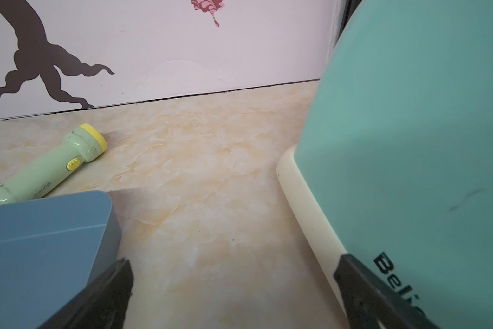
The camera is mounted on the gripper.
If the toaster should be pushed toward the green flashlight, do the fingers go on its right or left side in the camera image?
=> Right.
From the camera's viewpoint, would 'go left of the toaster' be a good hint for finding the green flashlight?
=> Yes.
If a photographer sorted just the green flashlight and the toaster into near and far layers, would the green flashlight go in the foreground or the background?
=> The background.
